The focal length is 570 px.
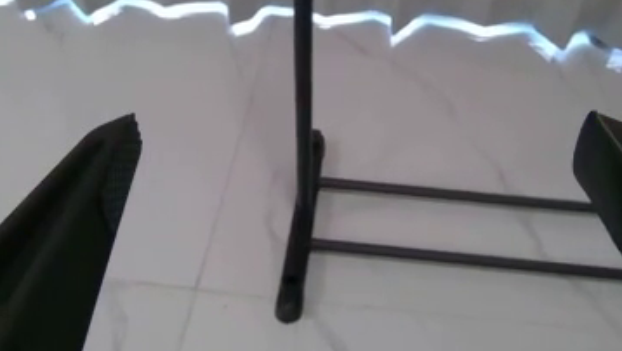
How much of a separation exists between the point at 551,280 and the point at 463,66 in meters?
0.61

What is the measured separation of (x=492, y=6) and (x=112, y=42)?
0.97 m

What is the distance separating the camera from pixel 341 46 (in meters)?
1.43

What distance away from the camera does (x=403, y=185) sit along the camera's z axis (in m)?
1.07

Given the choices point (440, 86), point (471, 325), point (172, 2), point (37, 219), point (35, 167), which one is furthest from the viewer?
point (172, 2)

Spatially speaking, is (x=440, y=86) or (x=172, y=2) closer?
(x=440, y=86)

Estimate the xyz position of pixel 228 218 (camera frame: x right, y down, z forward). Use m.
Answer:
(-0.147, 0.076, 1.025)

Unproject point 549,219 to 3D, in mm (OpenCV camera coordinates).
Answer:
(441, 81, 1036)

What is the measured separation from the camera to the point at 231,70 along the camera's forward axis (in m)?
1.35

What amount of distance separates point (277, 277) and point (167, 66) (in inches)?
26.02

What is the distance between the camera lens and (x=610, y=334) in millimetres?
881

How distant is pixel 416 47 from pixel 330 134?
1.332 feet

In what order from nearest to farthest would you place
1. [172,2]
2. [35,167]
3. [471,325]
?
[471,325] → [35,167] → [172,2]

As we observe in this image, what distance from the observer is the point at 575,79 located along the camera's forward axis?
1.35 m

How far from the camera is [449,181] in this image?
110.2 cm

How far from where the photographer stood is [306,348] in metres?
0.86

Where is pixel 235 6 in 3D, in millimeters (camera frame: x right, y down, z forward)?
(-194, -440, 1438)

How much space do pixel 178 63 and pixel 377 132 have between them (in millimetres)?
525

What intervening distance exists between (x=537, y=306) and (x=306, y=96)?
0.51m

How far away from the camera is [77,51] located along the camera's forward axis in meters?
1.38

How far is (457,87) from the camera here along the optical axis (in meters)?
1.31

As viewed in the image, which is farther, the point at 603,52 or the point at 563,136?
the point at 603,52
